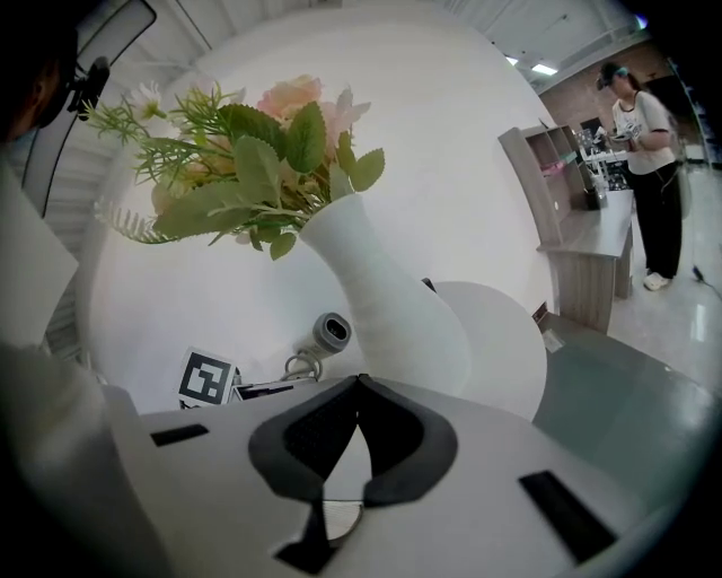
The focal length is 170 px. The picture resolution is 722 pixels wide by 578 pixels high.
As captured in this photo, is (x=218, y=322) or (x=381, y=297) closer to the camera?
(x=381, y=297)

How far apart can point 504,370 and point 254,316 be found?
2.409 ft

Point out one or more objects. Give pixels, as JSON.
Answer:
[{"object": "wooden shelf", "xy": [563, 215]}, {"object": "person", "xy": [643, 171]}]

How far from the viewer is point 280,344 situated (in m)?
0.64

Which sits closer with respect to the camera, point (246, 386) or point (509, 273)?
point (246, 386)

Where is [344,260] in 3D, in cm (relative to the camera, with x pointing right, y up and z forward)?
(-1.1, 2.2, 12.4)

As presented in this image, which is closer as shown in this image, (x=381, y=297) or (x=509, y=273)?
(x=381, y=297)

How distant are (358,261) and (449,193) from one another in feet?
2.21

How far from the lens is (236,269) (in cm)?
56.2

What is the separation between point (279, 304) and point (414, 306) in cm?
59.0

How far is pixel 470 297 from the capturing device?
0.841ft

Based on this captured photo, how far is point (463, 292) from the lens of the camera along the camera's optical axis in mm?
279

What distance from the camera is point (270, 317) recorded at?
24.06 inches

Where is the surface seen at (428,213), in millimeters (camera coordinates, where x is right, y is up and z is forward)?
(255, 284, 581)

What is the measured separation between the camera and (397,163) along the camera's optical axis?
1.753 feet

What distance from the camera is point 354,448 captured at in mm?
155

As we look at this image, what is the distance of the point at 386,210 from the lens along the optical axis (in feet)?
1.86

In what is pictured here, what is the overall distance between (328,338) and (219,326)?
65.2 centimetres
